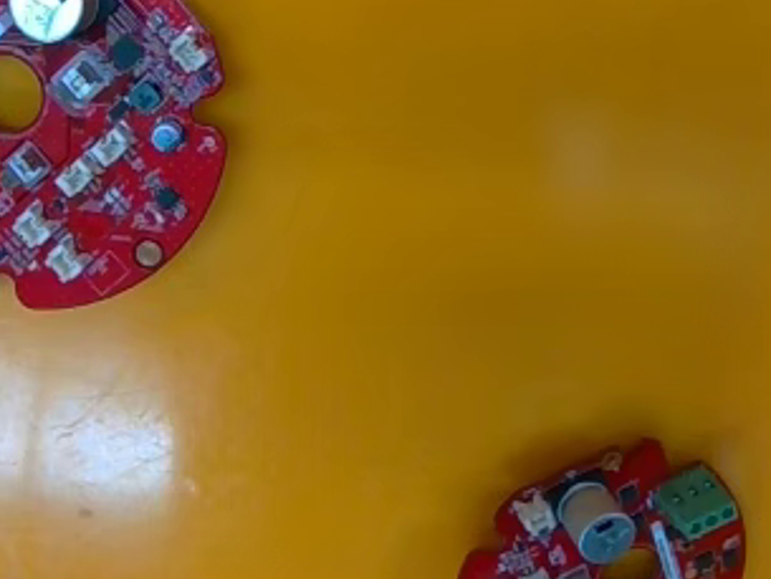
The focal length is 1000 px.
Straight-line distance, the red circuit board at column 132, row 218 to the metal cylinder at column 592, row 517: 6 in.
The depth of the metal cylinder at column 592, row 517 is 10 in.
